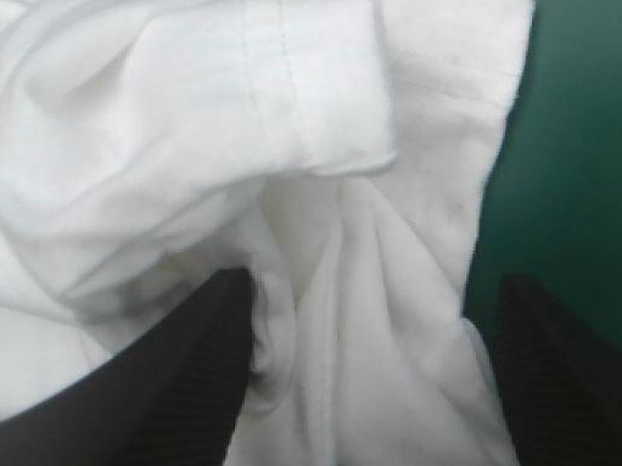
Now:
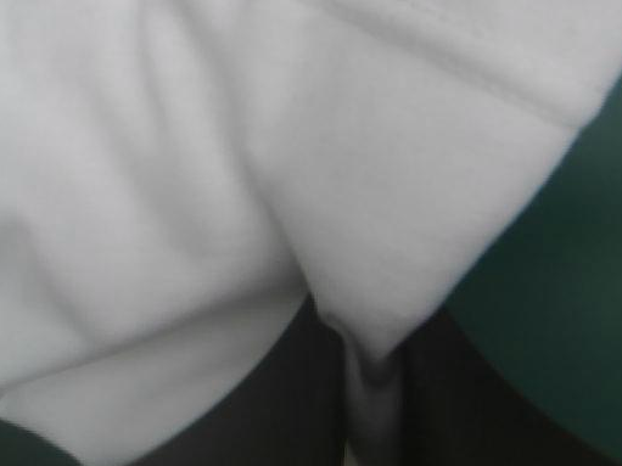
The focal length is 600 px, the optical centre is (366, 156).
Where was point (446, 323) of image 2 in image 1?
on the gripper
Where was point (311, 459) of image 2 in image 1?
on the gripper
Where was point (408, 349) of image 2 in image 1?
on the gripper
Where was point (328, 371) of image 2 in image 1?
on the gripper
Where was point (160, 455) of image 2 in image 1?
on the gripper
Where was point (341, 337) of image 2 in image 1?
on the gripper
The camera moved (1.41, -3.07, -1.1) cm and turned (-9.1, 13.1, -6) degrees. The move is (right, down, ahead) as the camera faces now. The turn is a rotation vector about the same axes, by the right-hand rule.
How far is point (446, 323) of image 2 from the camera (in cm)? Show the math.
Same point in image 1: it moves with the camera, so can't triangulate
Depth ≈ 9.6 cm
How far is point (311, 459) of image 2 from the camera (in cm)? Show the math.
Same point in image 1: it moves with the camera, so can't triangulate
Depth ≈ 6.3 cm
